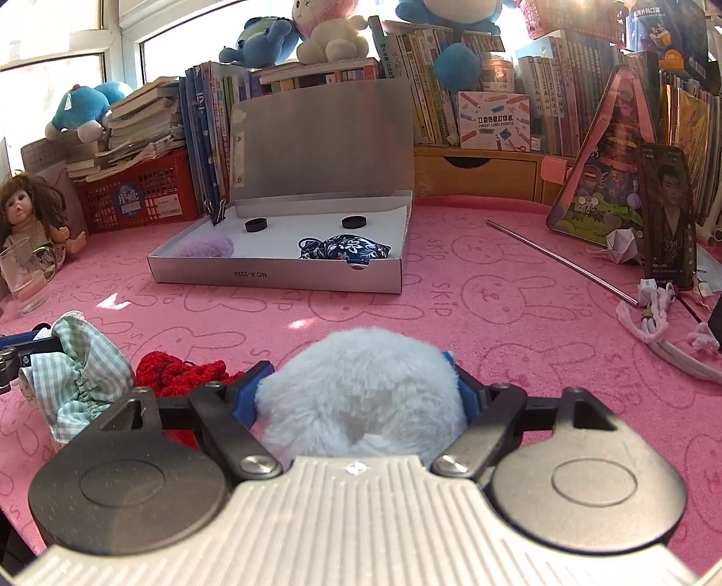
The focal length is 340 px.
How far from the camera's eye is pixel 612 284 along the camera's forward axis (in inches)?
11.03

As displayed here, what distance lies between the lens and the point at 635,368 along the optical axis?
0.18 meters

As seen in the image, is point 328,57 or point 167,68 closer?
point 328,57

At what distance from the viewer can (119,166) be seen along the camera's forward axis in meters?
0.46

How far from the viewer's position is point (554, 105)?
1.362 feet

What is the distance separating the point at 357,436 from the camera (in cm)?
9.0

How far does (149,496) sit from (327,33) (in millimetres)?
655

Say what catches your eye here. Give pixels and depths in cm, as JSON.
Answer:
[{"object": "thin metal rod", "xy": [561, 260], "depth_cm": 32.9}, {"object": "dark blue flowered pouch", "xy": [344, 248], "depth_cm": 31.0}, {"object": "pale blue furry ball", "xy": [361, 397], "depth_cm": 9.6}]

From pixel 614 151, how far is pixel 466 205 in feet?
0.82

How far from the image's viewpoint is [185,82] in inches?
18.46

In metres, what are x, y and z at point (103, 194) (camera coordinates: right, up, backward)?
(-0.592, 0.216, -0.591)

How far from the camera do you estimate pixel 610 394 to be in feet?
0.56

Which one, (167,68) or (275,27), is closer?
(275,27)

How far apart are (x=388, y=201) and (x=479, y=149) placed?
0.17m

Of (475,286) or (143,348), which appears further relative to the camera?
(475,286)

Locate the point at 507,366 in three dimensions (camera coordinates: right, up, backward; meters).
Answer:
(0.103, -0.055, -0.212)

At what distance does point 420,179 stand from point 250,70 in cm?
38.7

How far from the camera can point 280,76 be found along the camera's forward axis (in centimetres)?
48.1
